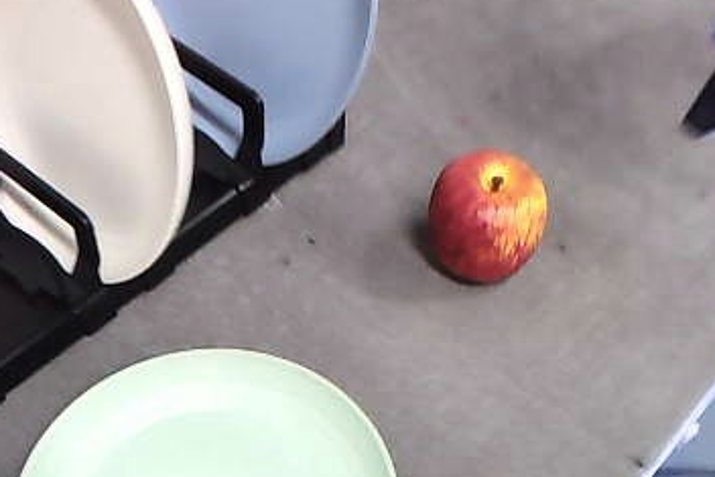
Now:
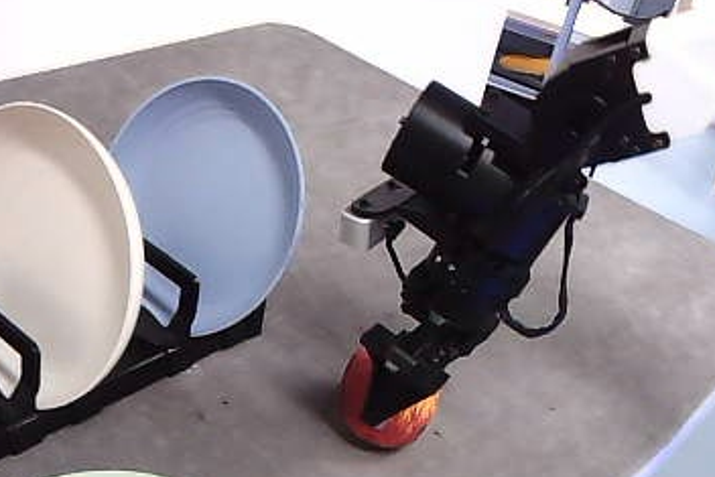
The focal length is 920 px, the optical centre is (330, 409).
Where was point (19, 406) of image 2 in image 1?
[82, 283]
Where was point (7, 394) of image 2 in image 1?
[68, 269]
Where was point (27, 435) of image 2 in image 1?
[97, 313]
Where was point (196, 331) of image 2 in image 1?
[268, 160]
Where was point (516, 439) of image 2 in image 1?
[660, 243]
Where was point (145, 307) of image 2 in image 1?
[207, 136]
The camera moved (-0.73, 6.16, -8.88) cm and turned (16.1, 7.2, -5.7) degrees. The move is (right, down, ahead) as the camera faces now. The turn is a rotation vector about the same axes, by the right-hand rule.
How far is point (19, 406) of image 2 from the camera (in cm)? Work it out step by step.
Match in image 1: (82, 283)
Lens distortion: small
Corrected for the turn = (82, 283) rotated by (-16.1, -7.2, 5.7) degrees = (-45, 512)
Shift in y = 512 - 406 = 106 px
Pixels from centre = 512 - 409 = 103 px
Depth = (focal length * move down - pixels from centre * move ahead) / shift = (920 * 6.16 - 103 * (-8.88)) / 106 = (5667.2 - (-914.64)) / 106 = 6581.84 / 106 = 62.1 cm
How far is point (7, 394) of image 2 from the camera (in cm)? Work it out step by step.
Match in image 1: (68, 269)
Lens distortion: small
Corrected for the turn = (68, 269) rotated by (-16.1, -7.2, 5.7) degrees = (-57, 496)
Shift in y = 496 - 394 = 102 px
Pixels from centre = 496 - 409 = 87 px
Depth = (focal length * move down - pixels from centre * move ahead) / shift = (920 * 6.16 - 87 * (-8.88)) / 102 = (5667.2 - (-772.56)) / 102 = 6439.76 / 102 = 63.1 cm
